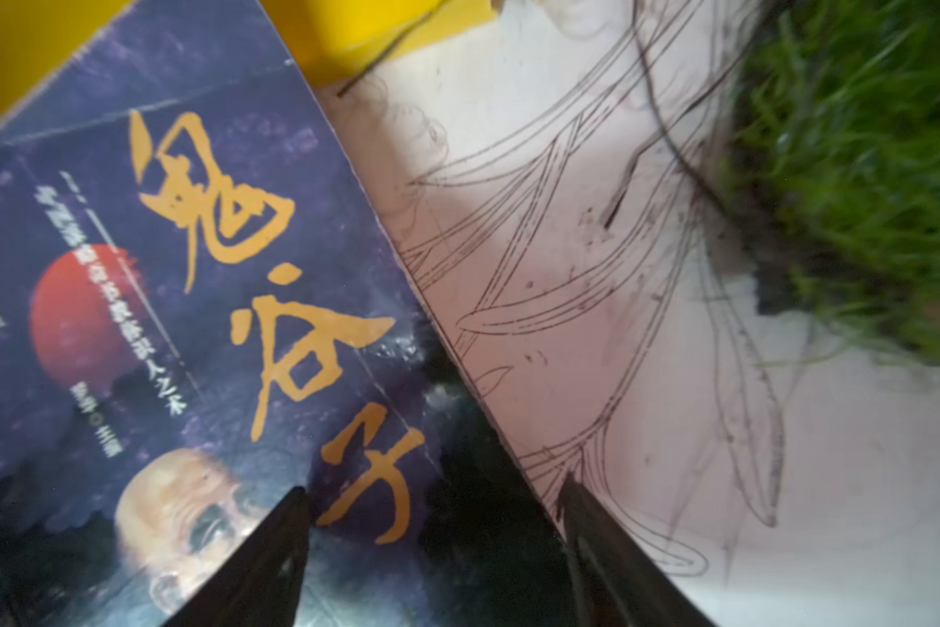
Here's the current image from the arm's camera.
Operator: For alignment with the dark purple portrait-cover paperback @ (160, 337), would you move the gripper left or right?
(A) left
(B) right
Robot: A
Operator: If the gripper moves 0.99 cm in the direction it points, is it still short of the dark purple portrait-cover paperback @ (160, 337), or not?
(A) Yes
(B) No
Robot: A
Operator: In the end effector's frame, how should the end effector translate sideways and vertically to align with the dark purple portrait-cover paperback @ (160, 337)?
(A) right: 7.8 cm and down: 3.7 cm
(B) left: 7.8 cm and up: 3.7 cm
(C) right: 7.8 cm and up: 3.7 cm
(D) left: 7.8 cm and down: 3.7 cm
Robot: B
